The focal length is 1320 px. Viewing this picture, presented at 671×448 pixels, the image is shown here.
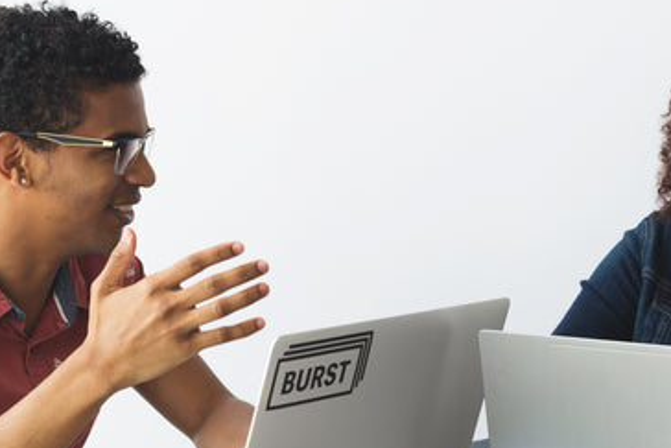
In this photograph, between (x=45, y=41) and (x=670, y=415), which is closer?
(x=670, y=415)

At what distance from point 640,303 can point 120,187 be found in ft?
3.07

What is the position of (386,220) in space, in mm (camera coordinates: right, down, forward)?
(107, -8, 2790)

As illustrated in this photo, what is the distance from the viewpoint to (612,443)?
4.79 ft

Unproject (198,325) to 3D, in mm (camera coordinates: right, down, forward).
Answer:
(-153, 113, 1482)

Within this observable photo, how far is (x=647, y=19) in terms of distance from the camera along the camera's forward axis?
257cm

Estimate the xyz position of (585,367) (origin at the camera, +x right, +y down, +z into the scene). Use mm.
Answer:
(274, 158, 1445)

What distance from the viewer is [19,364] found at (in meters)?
1.89

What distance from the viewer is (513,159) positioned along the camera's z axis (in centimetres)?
268

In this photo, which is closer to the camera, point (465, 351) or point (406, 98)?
point (465, 351)

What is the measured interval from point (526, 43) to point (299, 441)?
1.48m

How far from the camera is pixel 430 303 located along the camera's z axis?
2.78 m

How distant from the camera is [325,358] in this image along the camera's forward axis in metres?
1.35

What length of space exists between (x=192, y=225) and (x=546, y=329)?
81 cm

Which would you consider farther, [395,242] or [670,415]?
[395,242]

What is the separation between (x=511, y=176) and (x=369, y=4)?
0.47m

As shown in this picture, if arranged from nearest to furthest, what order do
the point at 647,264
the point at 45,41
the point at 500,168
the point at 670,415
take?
the point at 670,415
the point at 45,41
the point at 647,264
the point at 500,168

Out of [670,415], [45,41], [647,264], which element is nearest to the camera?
[670,415]

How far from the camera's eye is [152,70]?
292 centimetres

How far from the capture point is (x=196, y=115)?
2899 mm

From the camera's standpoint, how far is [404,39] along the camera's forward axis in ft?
9.02

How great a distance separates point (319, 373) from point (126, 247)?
1.01 feet

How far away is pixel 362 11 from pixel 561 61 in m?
0.44
